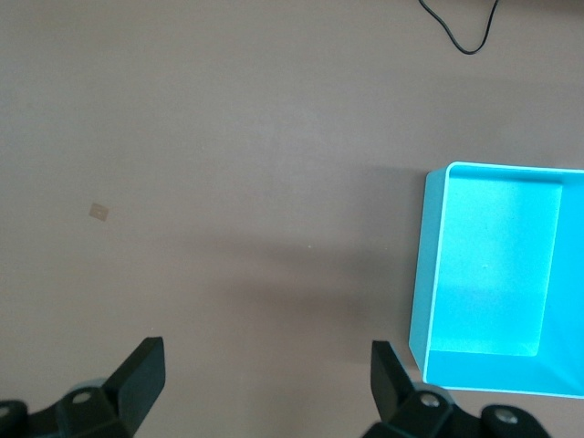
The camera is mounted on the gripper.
distance from camera to the turquoise bin at x=429, y=265 = 51.6 centimetres
Euclidean distance the turquoise bin at x=429, y=265 to the point at x=336, y=243 = 14.7 centimetres
range to the point at x=562, y=51 = 54.5 centimetres
